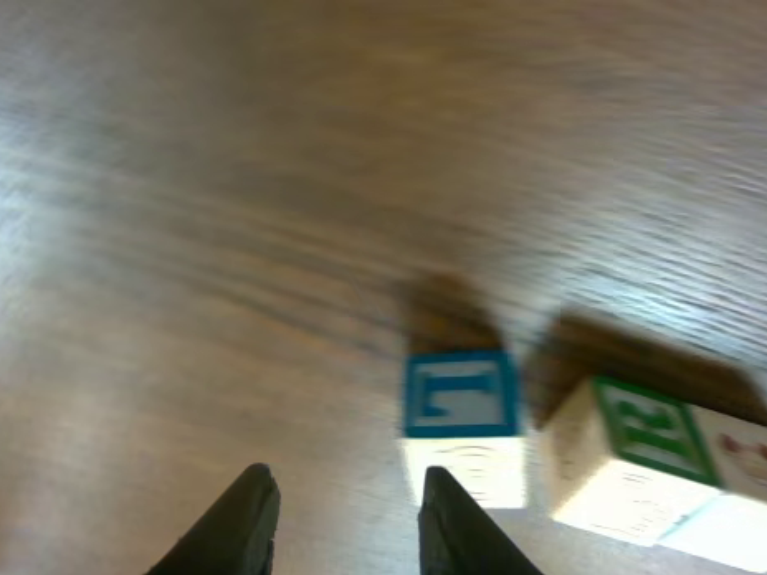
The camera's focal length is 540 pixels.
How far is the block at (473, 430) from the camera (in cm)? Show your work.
Real size ≈ 2.9 cm
Edge pixels: (404, 430), (523, 430)
Apparent size = 523 − 404 = 119 px
Distance = focal length × real size / apparent size = 540 × 2.9 / 119 = 13.2 cm
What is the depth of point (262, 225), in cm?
13.6
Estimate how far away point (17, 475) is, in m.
0.229
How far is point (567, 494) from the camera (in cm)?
13.7
